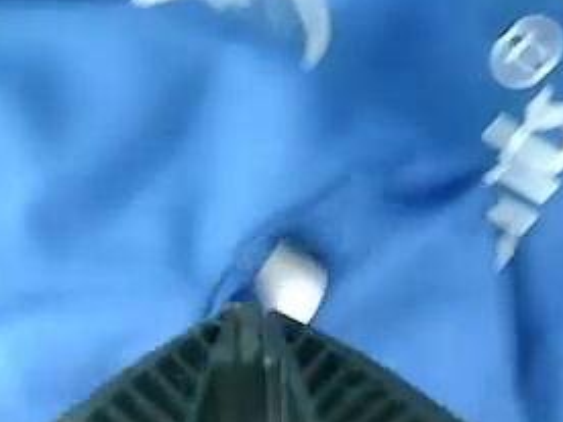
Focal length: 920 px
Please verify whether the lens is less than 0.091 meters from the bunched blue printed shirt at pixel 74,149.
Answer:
no
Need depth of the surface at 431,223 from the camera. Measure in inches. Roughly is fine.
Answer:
around 7 inches
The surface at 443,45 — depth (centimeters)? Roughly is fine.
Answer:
around 19 centimeters
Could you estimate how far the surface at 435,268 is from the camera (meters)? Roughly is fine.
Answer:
around 0.18 meters
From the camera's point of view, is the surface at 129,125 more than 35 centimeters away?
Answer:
no
